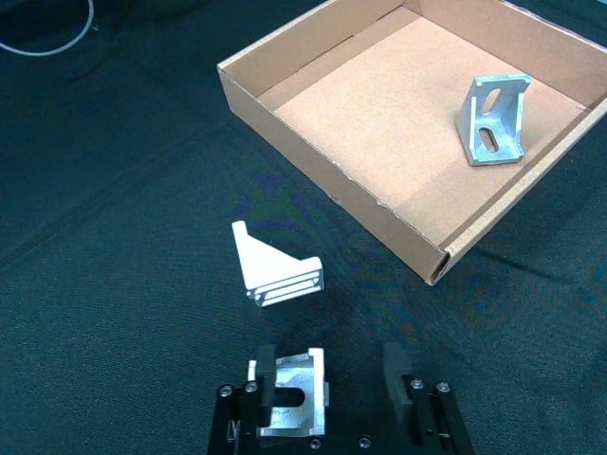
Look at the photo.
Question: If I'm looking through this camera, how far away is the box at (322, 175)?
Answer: 23.7 centimeters

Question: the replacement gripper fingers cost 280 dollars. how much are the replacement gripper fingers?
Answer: 280 dollars

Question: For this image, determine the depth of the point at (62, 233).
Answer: 24.5 centimeters

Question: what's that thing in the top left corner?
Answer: it looks like a piece of thin, pale cable or tubing.

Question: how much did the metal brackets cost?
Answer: i can't tell what they cost from a photo.

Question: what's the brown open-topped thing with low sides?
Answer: it's a shallow cardboard box.

